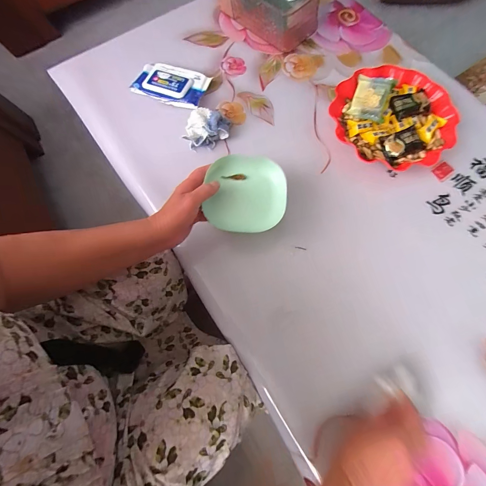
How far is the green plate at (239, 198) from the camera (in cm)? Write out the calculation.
Opposite edges: (202, 204), (287, 203)
True size ~ 13.5 cm
Size in pixels = sqrt((287 - 202)**2 + (204 - 203)**2) = 85 px
Focal length ~ 270 px
Depth = focal length * true size / size in pixels = 270 * 13.5 / 85 = 42.9 cm
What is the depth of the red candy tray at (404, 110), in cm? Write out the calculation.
Opposite edges: (329, 115), (459, 115)
True size ~ 25.8 cm
Size in pixels = 459 - 329 = 130 px
Depth = focal length * true size / size in pixels = 270 * 25.8 / 130 = 53.6 cm
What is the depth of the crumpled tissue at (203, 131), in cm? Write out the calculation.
Opposite edges: (185, 128), (230, 128)
True size ~ 8.8 cm
Size in pixels = 230 - 185 = 45 px
Depth = focal length * true size / size in pixels = 270 * 8.8 / 45 = 52.8 cm
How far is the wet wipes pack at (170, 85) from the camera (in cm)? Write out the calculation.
Opposite edges: (139, 74), (204, 94)
True size ~ 14.4 cm
Size in pixels = sqrt((204 - 139)**2 + (94 - 74)**2) = 68 px
Depth = focal length * true size / size in pixels = 270 * 14.4 / 68 = 57.2 cm
